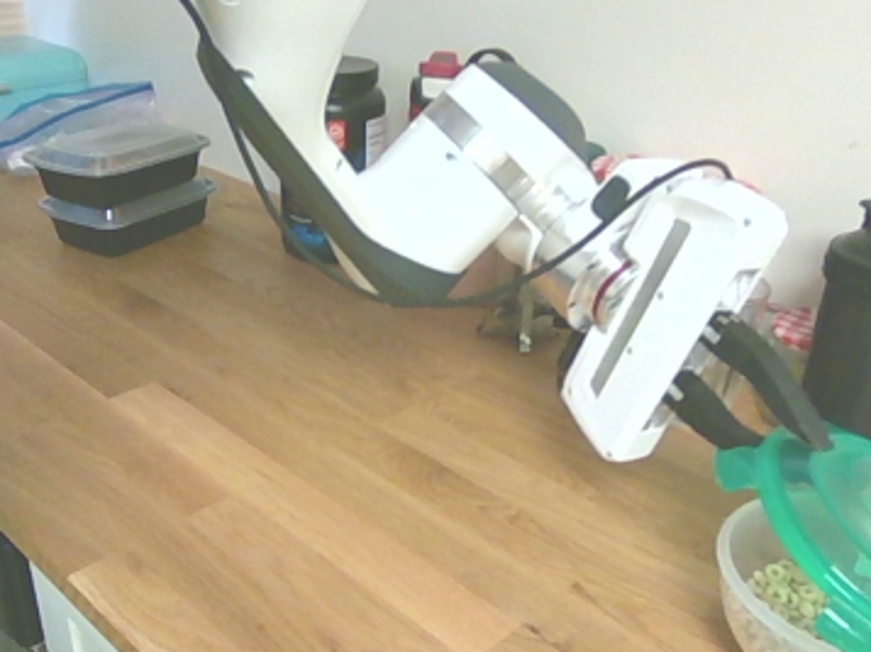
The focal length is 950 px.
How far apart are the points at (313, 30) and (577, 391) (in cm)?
32.2
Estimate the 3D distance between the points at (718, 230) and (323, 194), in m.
0.234
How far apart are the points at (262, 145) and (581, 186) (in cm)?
23.9
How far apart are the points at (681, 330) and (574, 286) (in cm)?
7.6
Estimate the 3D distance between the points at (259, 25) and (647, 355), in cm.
32.0
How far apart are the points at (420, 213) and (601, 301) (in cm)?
13.3
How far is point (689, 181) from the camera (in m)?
0.568
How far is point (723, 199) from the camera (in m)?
0.553
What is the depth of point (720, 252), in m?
0.561
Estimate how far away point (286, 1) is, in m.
0.456
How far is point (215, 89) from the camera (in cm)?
50.5
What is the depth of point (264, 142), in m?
0.524
